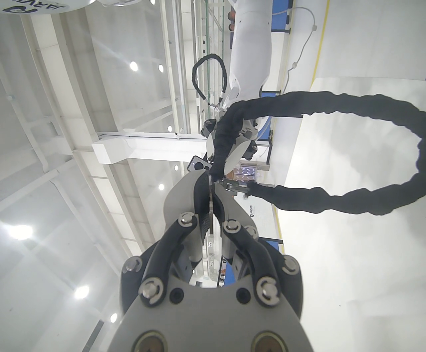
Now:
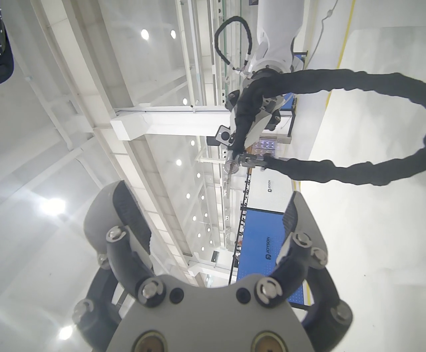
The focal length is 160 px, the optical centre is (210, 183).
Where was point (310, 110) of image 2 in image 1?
[285, 141]
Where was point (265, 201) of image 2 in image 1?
hidden
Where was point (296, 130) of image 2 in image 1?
[274, 158]
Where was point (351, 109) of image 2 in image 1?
[316, 145]
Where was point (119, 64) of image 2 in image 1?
[106, 91]
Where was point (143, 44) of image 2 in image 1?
[131, 74]
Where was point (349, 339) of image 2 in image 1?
out of view
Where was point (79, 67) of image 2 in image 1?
[65, 91]
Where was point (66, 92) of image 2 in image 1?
[48, 113]
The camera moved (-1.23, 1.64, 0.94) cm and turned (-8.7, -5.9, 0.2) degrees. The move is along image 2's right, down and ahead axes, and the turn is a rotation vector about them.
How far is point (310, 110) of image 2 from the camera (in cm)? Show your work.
Match in image 1: (285, 141)
Lens distortion: small
With the camera's turn undone = (285, 141) rotated by (8.7, 5.9, -0.2) degrees = (311, 110)
Shift in x = 311 - 310 = 1 px, too small to triangulate
Depth by eye ≈ 277.5 cm
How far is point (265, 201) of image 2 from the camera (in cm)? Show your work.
Match in image 1: hidden, so can't triangulate
Depth by eye ≈ 304.1 cm
